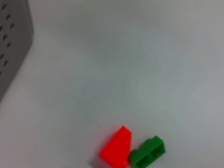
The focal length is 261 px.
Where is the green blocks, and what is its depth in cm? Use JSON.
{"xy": [147, 154], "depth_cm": 20.9}
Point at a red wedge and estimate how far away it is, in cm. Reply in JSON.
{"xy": [117, 148], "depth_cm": 20.9}
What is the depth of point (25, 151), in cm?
21.4
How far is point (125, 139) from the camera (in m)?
0.212
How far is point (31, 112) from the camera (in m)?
0.225
